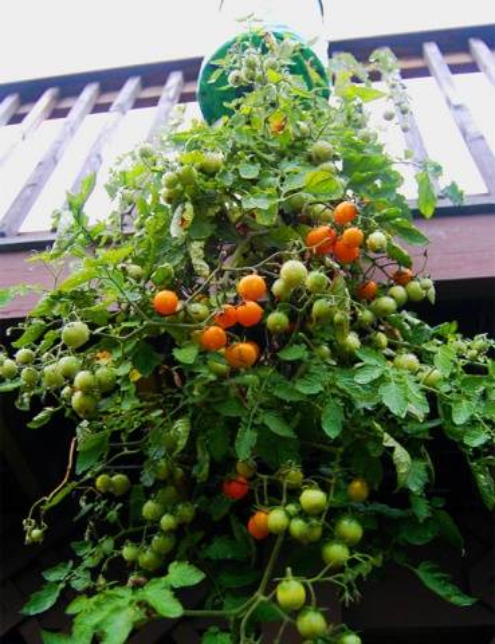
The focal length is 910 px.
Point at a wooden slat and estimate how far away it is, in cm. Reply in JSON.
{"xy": [107, 130], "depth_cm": 264.7}
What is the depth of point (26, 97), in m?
3.152
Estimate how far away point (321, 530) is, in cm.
137.3
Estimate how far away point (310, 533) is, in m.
1.364
